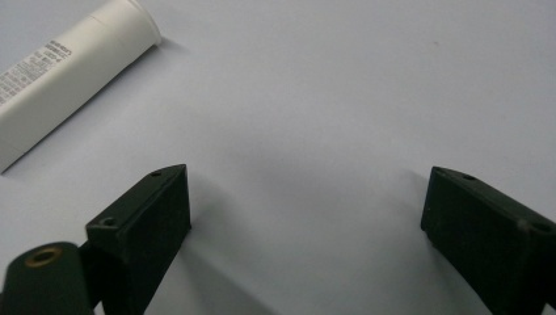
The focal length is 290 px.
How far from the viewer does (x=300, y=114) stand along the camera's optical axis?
0.124 metres

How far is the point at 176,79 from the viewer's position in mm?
135

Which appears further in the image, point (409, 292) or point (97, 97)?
point (97, 97)

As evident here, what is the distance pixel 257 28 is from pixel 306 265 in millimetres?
122

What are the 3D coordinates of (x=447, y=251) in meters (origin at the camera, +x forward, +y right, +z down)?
(0.076, 0.046, 0.025)

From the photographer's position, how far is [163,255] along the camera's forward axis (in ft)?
0.234

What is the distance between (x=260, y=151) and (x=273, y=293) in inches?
2.06

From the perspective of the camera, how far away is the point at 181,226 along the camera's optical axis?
8.2 centimetres

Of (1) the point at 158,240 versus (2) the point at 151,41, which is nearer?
(1) the point at 158,240

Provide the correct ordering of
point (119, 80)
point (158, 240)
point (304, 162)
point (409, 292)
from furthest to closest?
point (119, 80)
point (304, 162)
point (409, 292)
point (158, 240)

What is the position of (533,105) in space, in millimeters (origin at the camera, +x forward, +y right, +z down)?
(125, 113, -23)

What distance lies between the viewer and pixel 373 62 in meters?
0.139

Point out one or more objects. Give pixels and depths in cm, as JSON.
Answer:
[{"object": "tube", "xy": [62, 72], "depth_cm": 11.1}]

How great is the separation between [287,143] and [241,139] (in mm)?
19

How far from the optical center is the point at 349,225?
0.101 m

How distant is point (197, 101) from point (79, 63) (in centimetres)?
4.8

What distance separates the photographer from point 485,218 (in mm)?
63

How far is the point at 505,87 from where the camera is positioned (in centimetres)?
13.1
